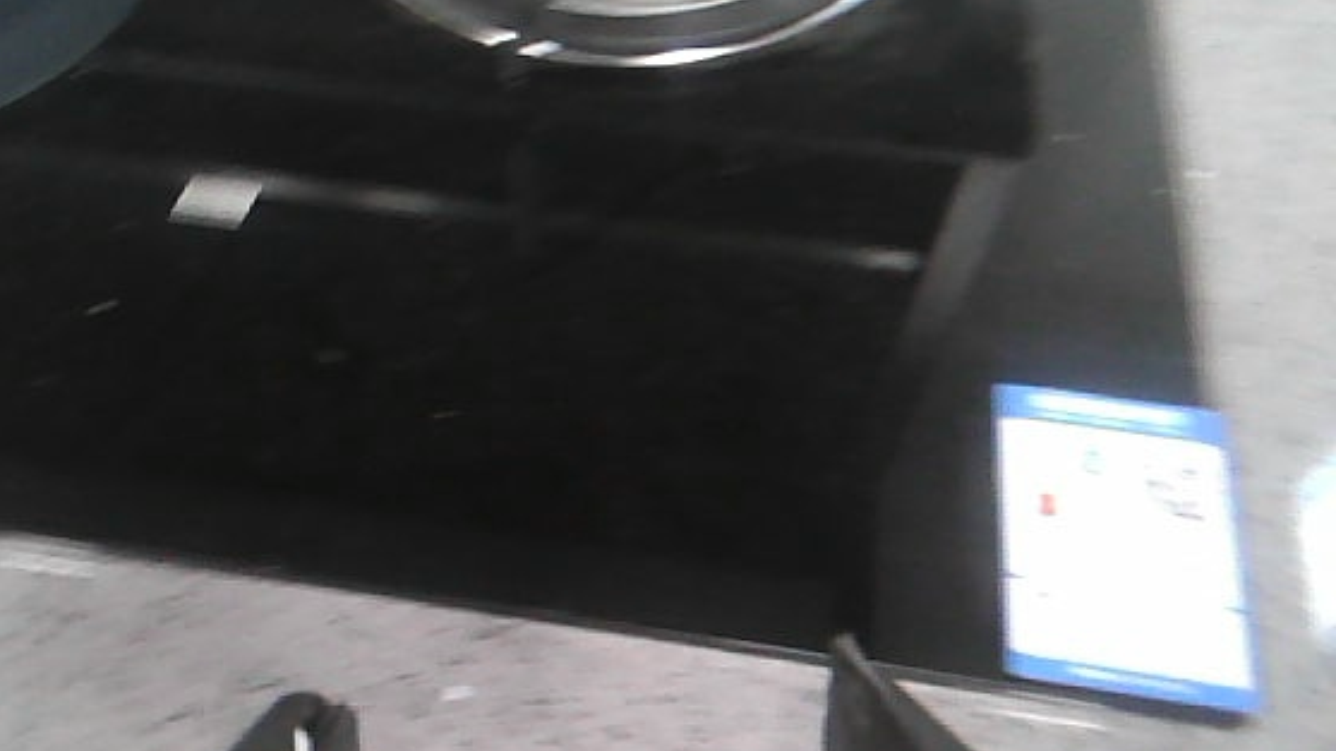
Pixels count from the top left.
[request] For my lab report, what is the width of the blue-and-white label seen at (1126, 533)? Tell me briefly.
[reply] The breadth of the blue-and-white label seen at (1126, 533) is about 1.9 in.
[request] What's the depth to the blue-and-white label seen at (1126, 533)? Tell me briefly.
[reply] Looking through the camera, the blue-and-white label seen at (1126, 533) is about 9.6 in away.
